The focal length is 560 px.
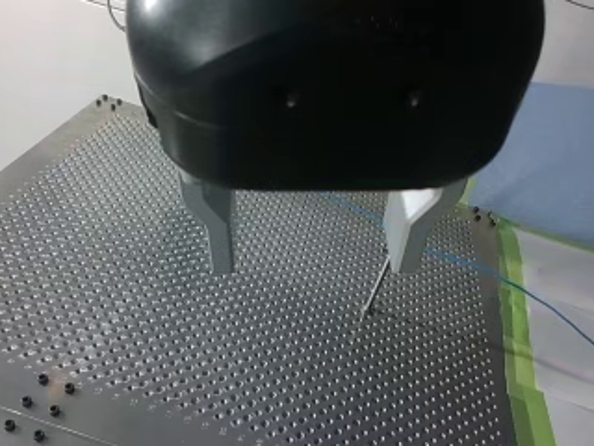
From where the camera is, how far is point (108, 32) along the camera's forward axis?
1567mm

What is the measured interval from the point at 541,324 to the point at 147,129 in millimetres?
768

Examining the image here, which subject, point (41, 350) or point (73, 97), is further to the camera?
point (73, 97)

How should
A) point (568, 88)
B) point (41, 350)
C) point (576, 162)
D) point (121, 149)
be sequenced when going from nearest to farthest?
point (41, 350), point (121, 149), point (576, 162), point (568, 88)

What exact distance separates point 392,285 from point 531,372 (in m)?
0.22

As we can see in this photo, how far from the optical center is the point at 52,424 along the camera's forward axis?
54.0 cm

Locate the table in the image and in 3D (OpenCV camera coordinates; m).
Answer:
(103, 307), at (-0.240, 0.105, 0.686)

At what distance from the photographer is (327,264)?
0.87 meters

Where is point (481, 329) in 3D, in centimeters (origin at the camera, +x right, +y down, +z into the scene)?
(27.0, 15.7, 83.8)

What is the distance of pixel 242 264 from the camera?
822 mm

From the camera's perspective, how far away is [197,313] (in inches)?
28.34

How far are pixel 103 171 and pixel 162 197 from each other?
11.3 centimetres

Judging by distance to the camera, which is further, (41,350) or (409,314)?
(409,314)

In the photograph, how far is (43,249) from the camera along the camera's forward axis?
741 millimetres

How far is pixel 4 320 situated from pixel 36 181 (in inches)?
11.64

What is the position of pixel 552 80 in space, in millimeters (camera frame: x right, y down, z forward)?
(700, -390, 1606)

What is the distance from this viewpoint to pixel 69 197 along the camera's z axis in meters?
0.84

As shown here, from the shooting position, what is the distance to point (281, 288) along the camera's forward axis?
0.80m
